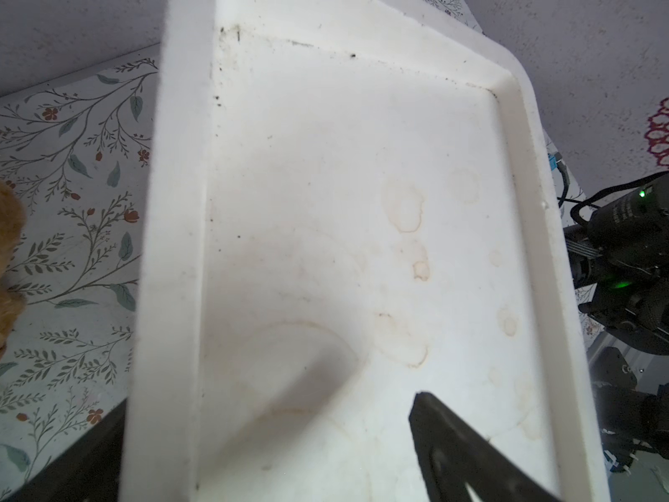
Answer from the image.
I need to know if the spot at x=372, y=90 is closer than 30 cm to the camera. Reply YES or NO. YES
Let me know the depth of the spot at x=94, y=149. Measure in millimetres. Close to 283 mm.
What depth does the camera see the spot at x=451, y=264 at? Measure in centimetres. Around 14.3 cm.
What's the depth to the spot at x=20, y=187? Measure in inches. The spot at x=20, y=187 sits about 9.9 in away.
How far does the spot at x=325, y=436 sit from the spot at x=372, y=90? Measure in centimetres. It's about 13.7 cm.
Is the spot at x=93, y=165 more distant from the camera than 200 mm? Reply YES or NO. YES
